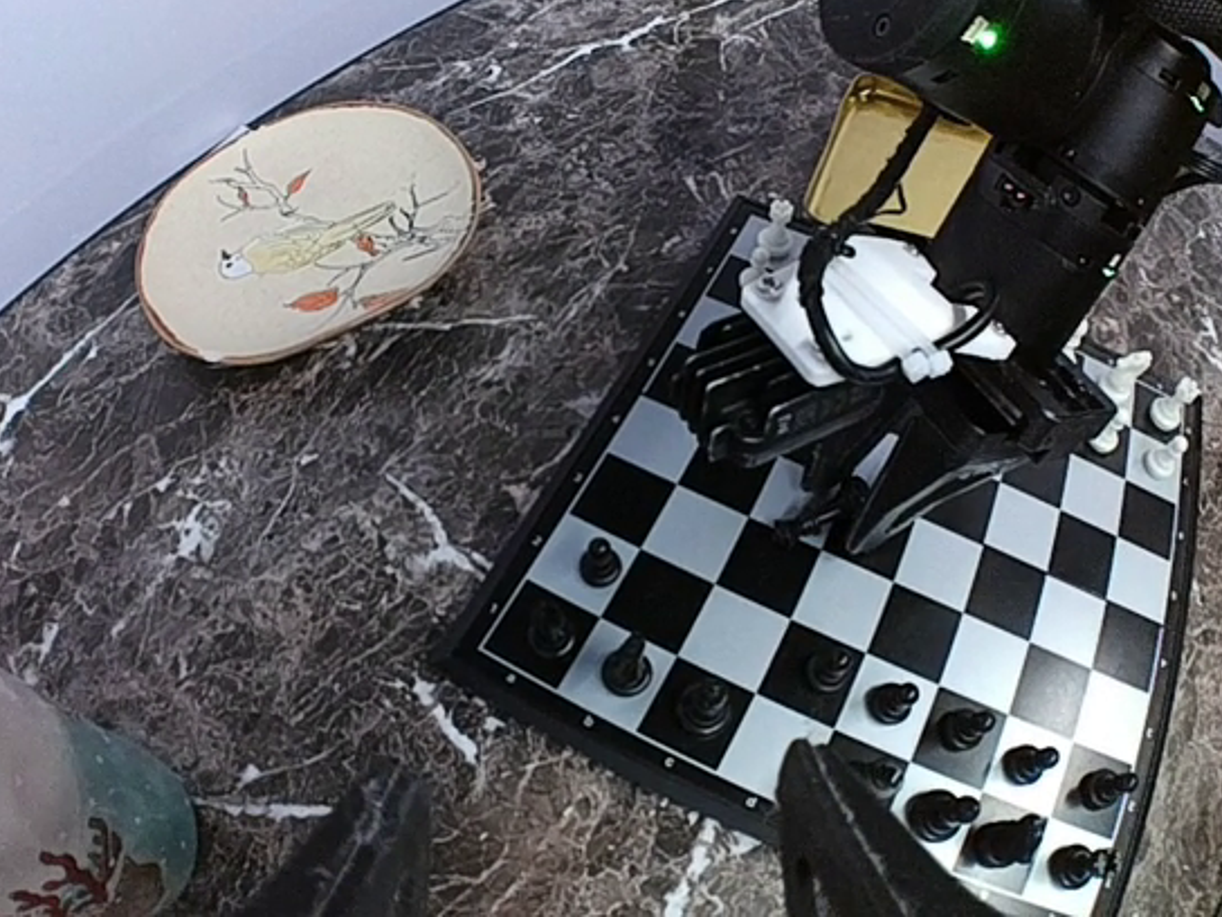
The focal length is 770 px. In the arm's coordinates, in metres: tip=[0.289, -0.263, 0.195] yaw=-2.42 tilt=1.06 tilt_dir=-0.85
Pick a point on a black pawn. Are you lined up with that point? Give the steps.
Black pawn: at (888, 702)
Where the gripper would land if lowered straight down: (603, 845)
Offset right in the image ≈ 0.101 m
Offset up in the image ≈ 0.043 m
Image right, in the arm's axes = (cos(yaw), sin(yaw)) = (cos(-2.42), sin(-2.42)) = (-0.751, -0.661)
Image up, in the arm's axes = (-sin(yaw), cos(yaw)) = (0.661, -0.751)
Move = offset right * image right + offset up * image up = 0.101 * (-0.751, -0.661) + 0.043 * (0.661, -0.751) = (-0.047, -0.099) m
New position = tip + move = (0.289, -0.263) + (-0.047, -0.099) = (0.242, -0.362) m
Distance to move = sqrt((-0.047)^2 + (-0.099)^2) = 0.110 m
Lined up (within 0.02 m)? 0.110 >= 0.02, so no
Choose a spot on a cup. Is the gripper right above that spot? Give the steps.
Cup: at (25, 810)
Where the gripper would land if lowered straight down: (603, 845)
Offset right in the image ≈ -0.148 m
Offset up in the image ≈ -0.017 m, ignoring height (the point only appears above the landing spot because of the viewpoint)
Image right, in the arm's axes = (cos(yaw), sin(yaw)) = (cos(-2.42), sin(-2.42)) = (-0.751, -0.661)
Image up, in the arm's axes = (-sin(yaw), cos(yaw)) = (0.661, -0.751)
Move = offset right * image right + offset up * image up = -0.148 * (-0.751, -0.661) + (-0.017) * (0.661, -0.751) = (0.100, 0.111) m
New position = tip + move = (0.289, -0.263) + (0.100, 0.111) = (0.389, -0.152) m
Distance to move = sqrt(0.100^2 + 0.111^2) = 0.149 m
Lined up (within 0.02 m)? 0.149 >= 0.02, so no
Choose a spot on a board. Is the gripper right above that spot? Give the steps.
Board: at (1027, 603)
Where the gripper would land if lowered straight down: (603, 845)
Offset right in the image ≈ 0.171 m
Offset up in the image ≈ 0.075 m
Image right, in the arm's axes = (cos(yaw), sin(yaw)) = (cos(-2.42), sin(-2.42)) = (-0.751, -0.661)
Image up, in the arm's axes = (-sin(yaw), cos(yaw)) = (0.661, -0.751)
Move = offset right * image right + offset up * image up = 0.171 * (-0.751, -0.661) + 0.075 * (0.661, -0.751) = (-0.079, -0.169) m
New position = tip + move = (0.289, -0.263) + (-0.079, -0.169) = (0.210, -0.432) m
Distance to move = sqrt((-0.079)^2 + (-0.169)^2) = 0.187 m
Lined up (within 0.02 m)? 0.187 >= 0.02, so no
